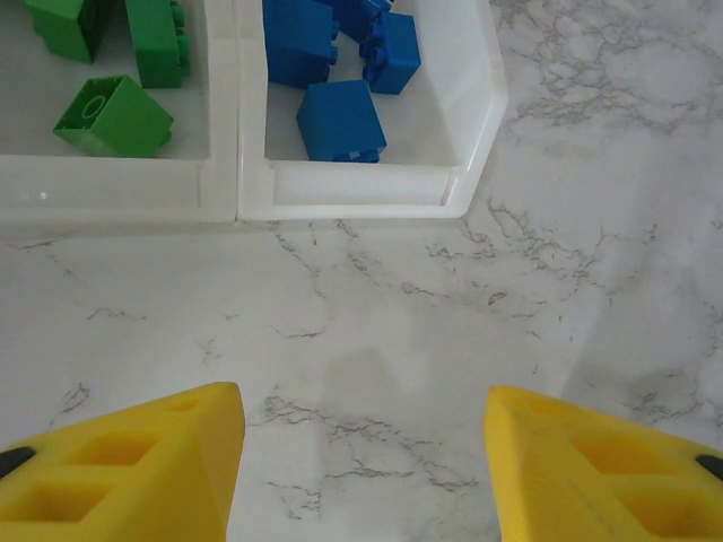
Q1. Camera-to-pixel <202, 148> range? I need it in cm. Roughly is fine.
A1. 23 centimetres.

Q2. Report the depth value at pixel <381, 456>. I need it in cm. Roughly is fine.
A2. 23 centimetres.

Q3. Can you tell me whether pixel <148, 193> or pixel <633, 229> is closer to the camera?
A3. Pixel <148, 193>.

